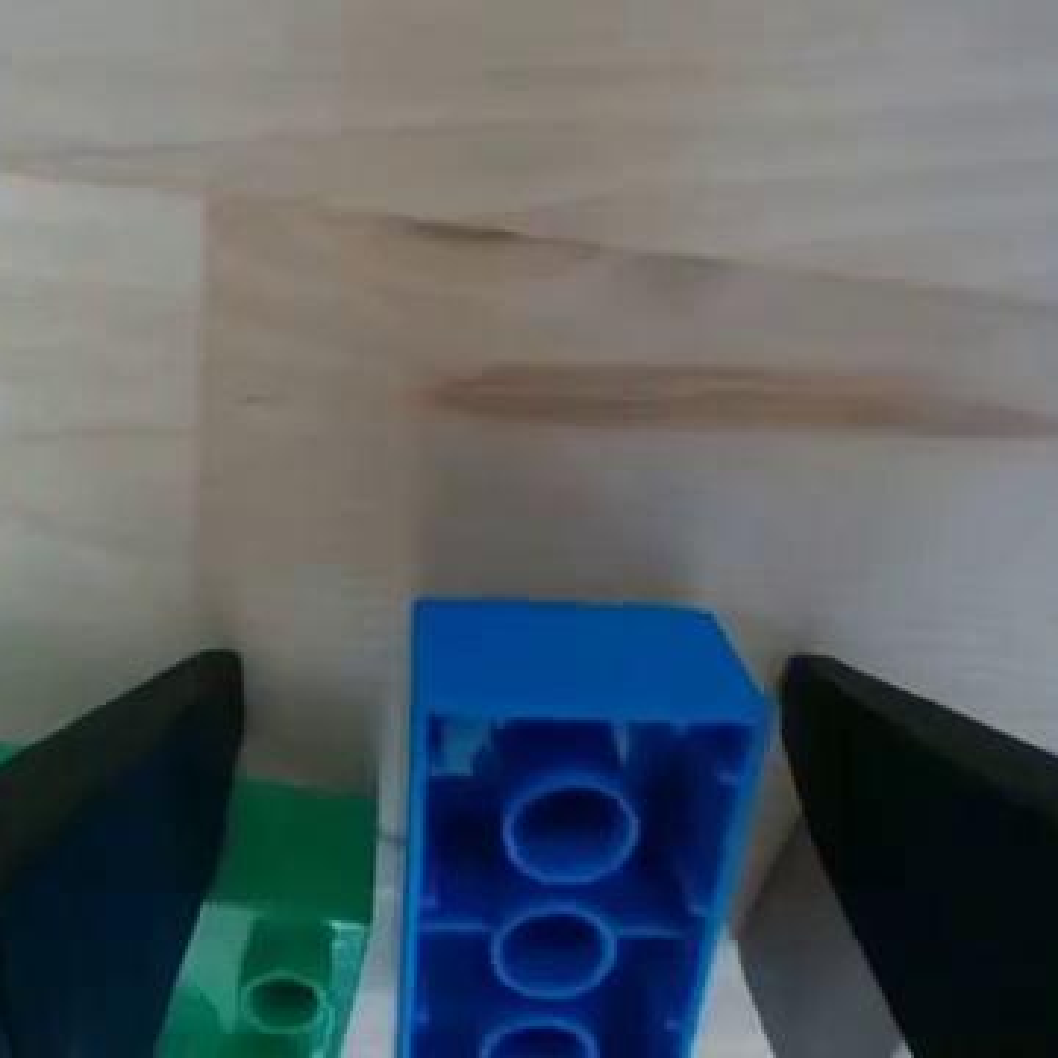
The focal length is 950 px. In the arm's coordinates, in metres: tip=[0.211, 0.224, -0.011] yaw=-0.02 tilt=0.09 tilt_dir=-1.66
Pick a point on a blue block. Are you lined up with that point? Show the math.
Blue block: pixel (589, 715)
Spot straight below the gripper: (520, 682)
Gap right in the image ≈ 0.004 m
Gap up in the image ≈ 0.013 m (measured parallel to the ground, though from here the point appears below the landing spot)
Image right, in the arm's axes = (cos(yaw), sin(yaw)) = (cos(-0.02), sin(-0.02)) = (1.000, -0.020)
Image up, in the arm's axes = (-sin(yaw), cos(yaw)) = (0.020, 1.000)
Move = gap right · image right + gap up · image up = 0.004 · (1.000, -0.020) + 0.013 · (0.020, 1.000) = (0.004, 0.013) m
Target = tip + move = (0.211, 0.224) + (0.004, 0.013) = (0.215, 0.237) m
Length of the move = √(0.004² + 0.013²) = 0.014 m
Lined up (within 0.02 m)? 0.014 < 0.02, so yes
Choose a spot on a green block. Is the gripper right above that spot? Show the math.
Green block: pixel (280, 930)
Spot straight below the gripper: (520, 682)
Gap right in the image ≈ -0.026 m
Gap up in the image ≈ -0.017 m
Image right, in the arm's axes = (cos(yaw), sin(yaw)) = (cos(-0.02), sin(-0.02)) = (1.000, -0.020)
Image up, in the arm's axes = (-sin(yaw), cos(yaw)) = (0.020, 1.000)
Move = gap right · image right + gap up · image up = -0.026 · (1.000, -0.020) + (-0.017) · (0.020, 1.000) = (-0.026, -0.016) m
Target = tip + move = (0.211, 0.224) + (-0.026, -0.016) = (0.185, 0.208) m
Length of the move = √((-0.026)² + (-0.016)²) = 0.031 m
Lined up (within 0.02 m)? 0.031 ≥ 0.02, so no
